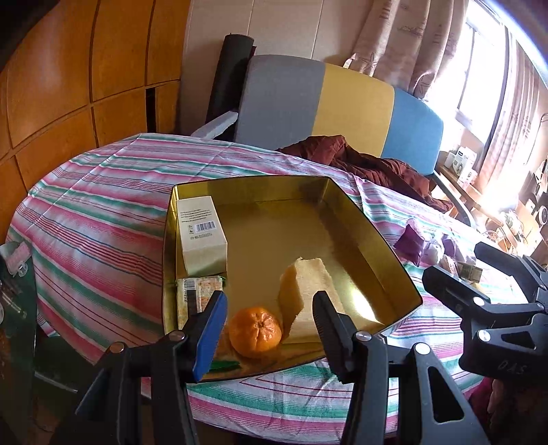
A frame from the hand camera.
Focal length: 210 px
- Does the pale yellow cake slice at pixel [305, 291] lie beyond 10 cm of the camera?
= Yep
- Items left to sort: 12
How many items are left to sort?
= There are 12 items left to sort.
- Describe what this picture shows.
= Black gripper fingers reach toward an open gold-coloured box holding a few small items on a striped bed in a bedroom.
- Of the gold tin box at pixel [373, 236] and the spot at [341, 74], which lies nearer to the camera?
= gold tin box at pixel [373, 236]
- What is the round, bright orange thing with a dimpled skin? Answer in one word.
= Orange
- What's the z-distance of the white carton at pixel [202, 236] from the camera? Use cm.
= 22.6
